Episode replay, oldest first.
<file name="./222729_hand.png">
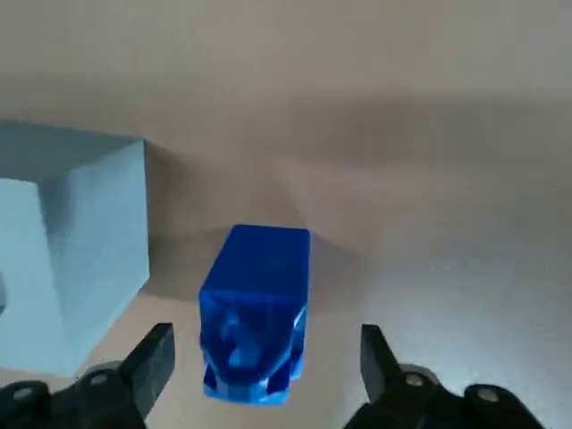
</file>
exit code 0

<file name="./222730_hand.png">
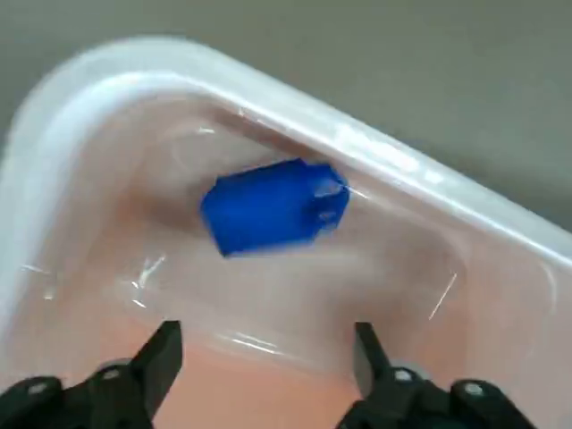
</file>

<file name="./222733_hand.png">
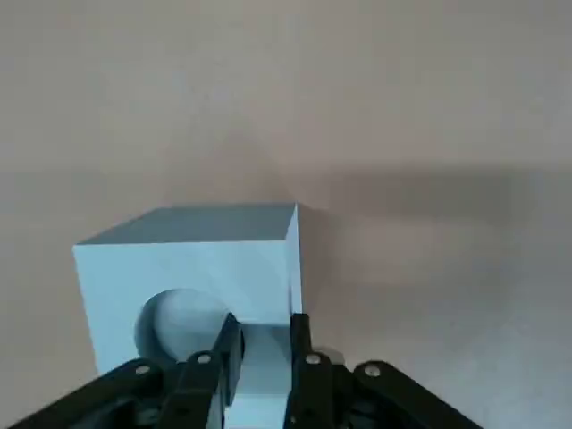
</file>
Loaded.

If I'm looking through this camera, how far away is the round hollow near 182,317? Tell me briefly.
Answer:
Its depth is about 15.5 centimetres.
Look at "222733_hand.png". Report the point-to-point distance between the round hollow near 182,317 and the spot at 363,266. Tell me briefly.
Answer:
approx 11.2 centimetres
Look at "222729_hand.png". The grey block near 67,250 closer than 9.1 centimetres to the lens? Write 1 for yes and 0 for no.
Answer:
0
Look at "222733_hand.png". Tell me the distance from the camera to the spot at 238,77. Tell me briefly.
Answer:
Estimated at 19.8 centimetres.
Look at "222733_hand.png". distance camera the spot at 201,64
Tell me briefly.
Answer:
Roughly 19.8 centimetres from the viewpoint.
